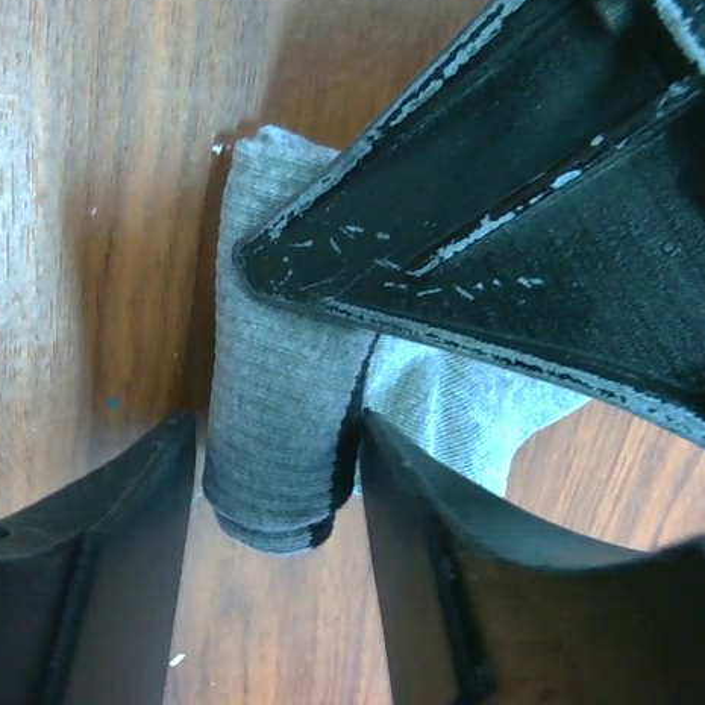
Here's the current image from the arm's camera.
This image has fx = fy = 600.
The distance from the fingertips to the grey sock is 30 mm.
